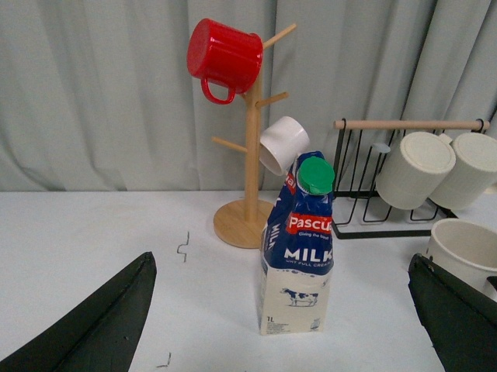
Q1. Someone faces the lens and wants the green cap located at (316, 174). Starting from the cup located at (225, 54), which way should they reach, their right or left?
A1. left

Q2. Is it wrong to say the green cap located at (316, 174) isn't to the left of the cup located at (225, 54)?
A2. no

